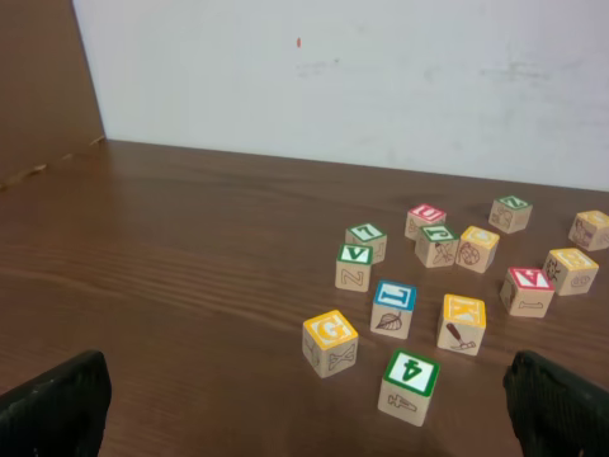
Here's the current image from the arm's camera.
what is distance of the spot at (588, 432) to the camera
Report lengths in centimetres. 6.9
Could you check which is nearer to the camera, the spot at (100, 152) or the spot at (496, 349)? spot at (496, 349)
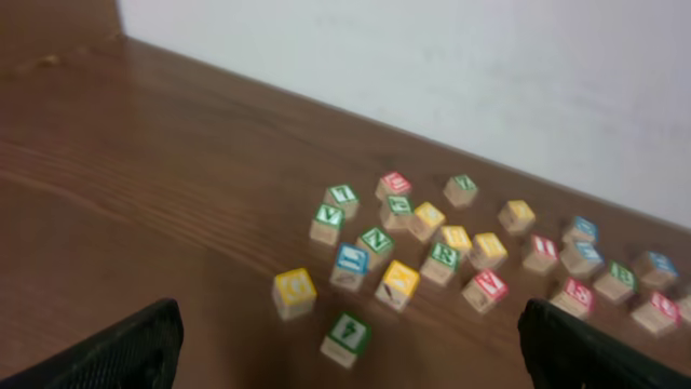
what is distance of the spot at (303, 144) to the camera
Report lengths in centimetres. 51.7
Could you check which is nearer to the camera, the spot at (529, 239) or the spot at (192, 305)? spot at (192, 305)
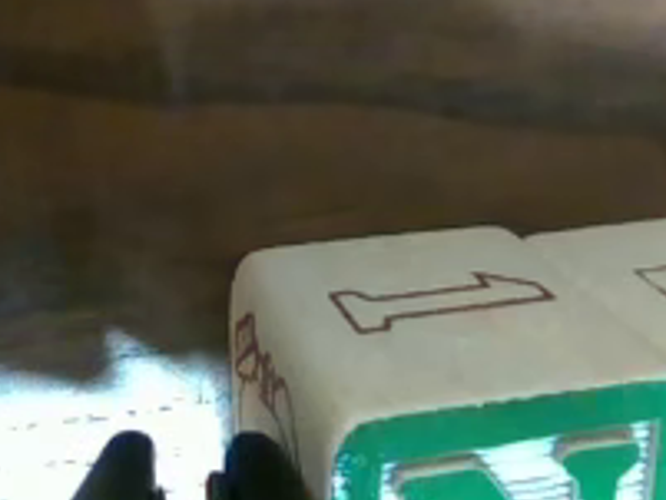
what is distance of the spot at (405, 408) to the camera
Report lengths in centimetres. 8.3
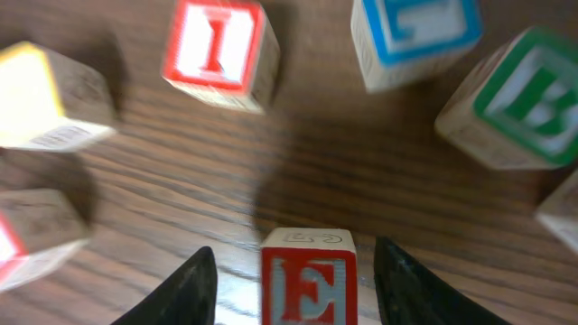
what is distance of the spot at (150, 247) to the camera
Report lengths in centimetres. 12.9
